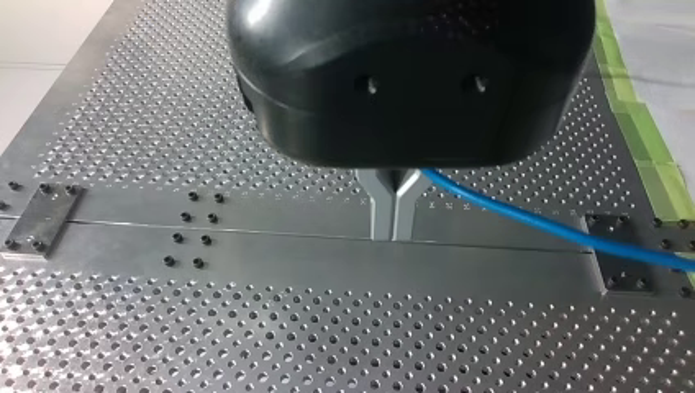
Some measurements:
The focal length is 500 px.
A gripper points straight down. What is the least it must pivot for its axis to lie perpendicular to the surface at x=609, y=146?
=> about 0°
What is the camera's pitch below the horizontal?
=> about 49°
